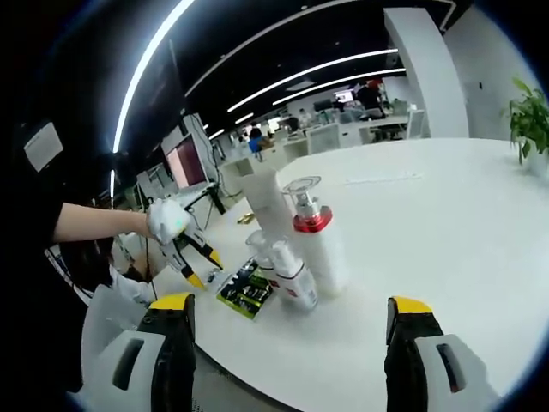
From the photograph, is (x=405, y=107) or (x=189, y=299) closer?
(x=189, y=299)

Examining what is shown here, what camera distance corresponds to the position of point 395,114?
2.678 m

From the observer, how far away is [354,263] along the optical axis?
27.8cm

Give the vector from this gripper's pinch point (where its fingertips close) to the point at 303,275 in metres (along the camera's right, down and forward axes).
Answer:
(0.009, 0.018, 0.075)

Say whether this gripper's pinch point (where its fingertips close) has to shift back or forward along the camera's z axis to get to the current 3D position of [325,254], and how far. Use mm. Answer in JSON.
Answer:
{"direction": "forward", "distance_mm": 69}

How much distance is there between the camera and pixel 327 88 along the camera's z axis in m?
4.193

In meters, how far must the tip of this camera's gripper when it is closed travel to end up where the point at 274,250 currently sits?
0.066

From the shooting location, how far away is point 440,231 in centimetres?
24.2

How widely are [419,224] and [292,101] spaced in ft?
17.813

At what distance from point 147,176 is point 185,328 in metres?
5.552

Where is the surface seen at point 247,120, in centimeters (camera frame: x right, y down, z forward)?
(-112.8, -272.6, 473.9)

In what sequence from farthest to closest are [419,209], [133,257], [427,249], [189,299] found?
[133,257]
[419,209]
[427,249]
[189,299]

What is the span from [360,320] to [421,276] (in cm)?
11.1

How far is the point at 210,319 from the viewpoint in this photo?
0.262 m

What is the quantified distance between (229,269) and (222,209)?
589mm

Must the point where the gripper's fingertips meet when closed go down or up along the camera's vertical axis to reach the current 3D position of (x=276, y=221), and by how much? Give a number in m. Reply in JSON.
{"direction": "up", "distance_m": 0.045}

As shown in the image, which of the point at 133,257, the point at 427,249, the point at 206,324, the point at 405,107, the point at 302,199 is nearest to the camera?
the point at 302,199

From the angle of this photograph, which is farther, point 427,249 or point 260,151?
point 260,151

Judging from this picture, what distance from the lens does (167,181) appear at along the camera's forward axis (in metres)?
4.088

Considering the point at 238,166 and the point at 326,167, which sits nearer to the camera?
the point at 326,167

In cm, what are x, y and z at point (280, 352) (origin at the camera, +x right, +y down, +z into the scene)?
(-0.7, 17.9, 18.2)

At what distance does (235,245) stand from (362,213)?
1.092ft

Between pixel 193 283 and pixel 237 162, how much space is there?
323.4cm

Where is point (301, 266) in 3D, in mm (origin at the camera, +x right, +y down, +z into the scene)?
(18, 61, 201)

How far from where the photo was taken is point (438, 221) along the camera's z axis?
0.262 metres

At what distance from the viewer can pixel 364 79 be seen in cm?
368.6

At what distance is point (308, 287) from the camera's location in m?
0.212
